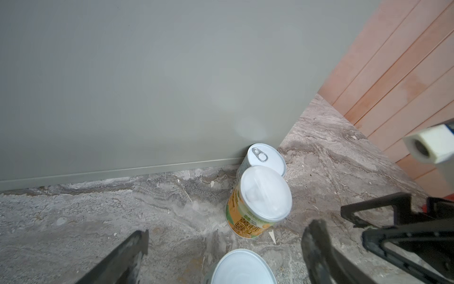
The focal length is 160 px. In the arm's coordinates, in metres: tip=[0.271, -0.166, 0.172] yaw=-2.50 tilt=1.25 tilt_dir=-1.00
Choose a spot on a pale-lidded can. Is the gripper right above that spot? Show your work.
Pale-lidded can: at (259, 203)
Where the gripper would land: (192, 279)
Offset right in the picture ~ 0.067 m
Offset up in the picture ~ 0.063 m
Picture right, in the arm's axes = (cos(yaw), sin(yaw)) = (cos(-2.50), sin(-2.50)) = (-0.801, -0.598)
Picture up, in the arm's axes = (-sin(yaw), cos(yaw)) = (0.598, -0.801)
Move = offset right * picture right + offset up * picture up = 0.067 * (-0.801, -0.598) + 0.063 * (0.598, -0.801) = (-0.016, -0.091) m
Target = tip + move = (0.271, -0.166) + (-0.016, -0.091) = (0.255, -0.257) m
Length of the move = sqrt((-0.016)**2 + (-0.091)**2) = 0.092 m
Lined up (within 0.02 m)? 0.092 >= 0.02, so no
